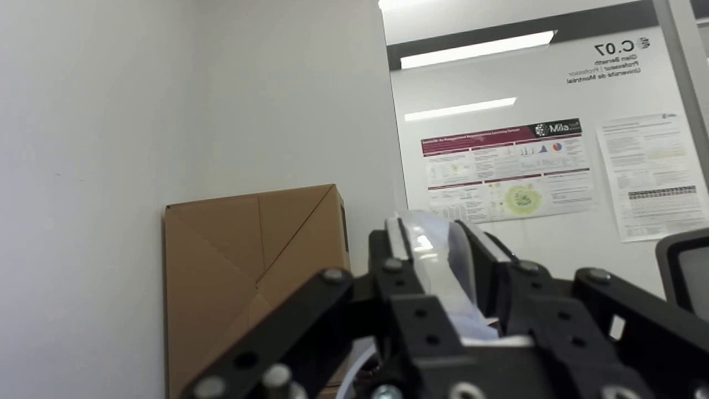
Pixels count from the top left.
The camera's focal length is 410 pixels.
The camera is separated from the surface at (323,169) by 119 centimetres.
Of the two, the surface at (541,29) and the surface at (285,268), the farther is the surface at (541,29).
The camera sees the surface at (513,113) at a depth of 220 centimetres.
